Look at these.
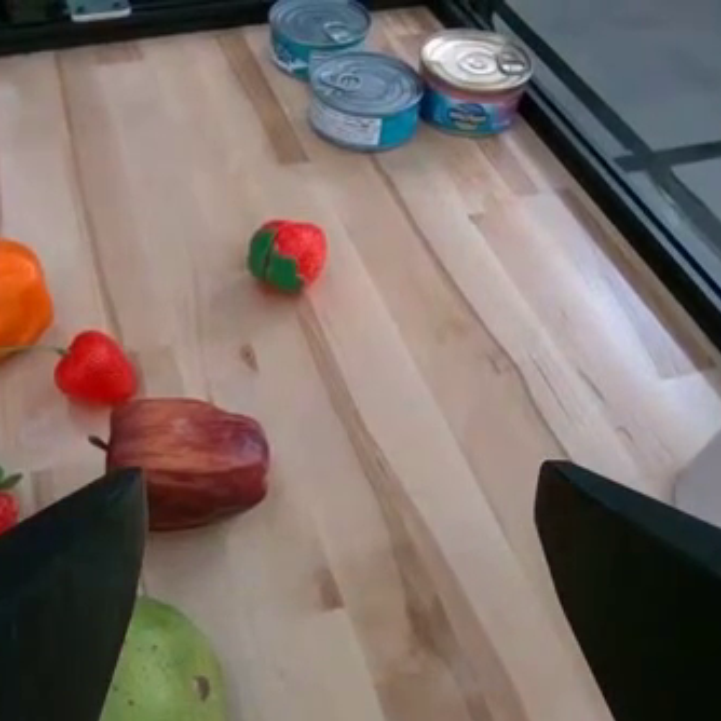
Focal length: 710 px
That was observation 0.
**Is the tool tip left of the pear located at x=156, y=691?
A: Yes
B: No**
B

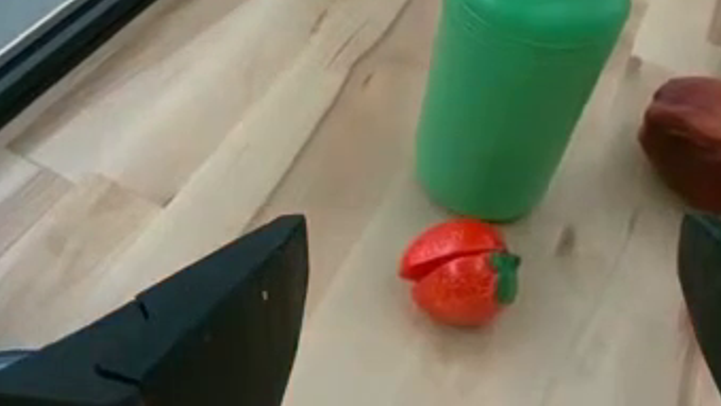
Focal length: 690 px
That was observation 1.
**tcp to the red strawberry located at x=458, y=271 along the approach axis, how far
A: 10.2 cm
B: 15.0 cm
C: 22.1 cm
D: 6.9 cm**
B

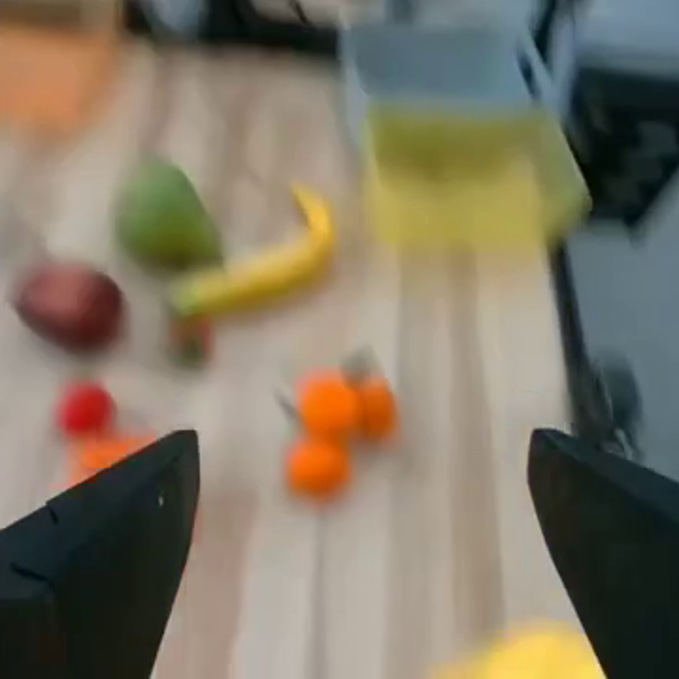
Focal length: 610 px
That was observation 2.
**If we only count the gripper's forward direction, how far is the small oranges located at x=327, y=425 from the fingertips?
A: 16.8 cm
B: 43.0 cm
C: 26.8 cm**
C

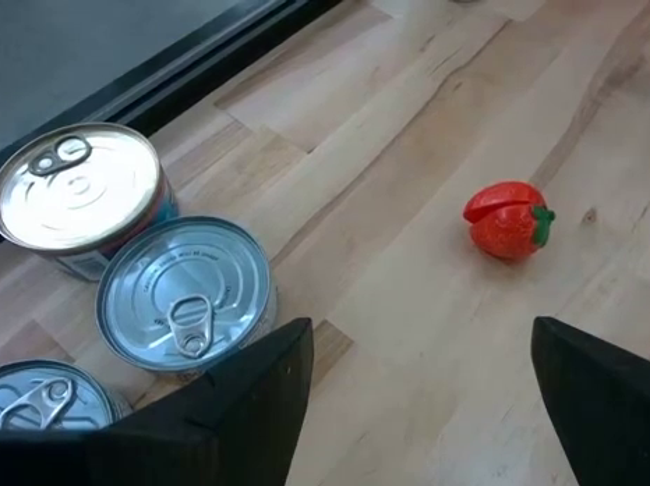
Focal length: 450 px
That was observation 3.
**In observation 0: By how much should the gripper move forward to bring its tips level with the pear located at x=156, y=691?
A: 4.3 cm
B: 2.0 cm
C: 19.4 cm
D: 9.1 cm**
D

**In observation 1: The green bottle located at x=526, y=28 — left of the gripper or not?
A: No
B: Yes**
A

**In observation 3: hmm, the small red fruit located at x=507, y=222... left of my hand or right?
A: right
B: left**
A

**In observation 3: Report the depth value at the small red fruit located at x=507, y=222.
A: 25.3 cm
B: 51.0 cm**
A

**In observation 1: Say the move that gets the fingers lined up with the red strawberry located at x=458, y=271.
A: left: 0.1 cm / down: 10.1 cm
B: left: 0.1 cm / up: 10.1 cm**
A

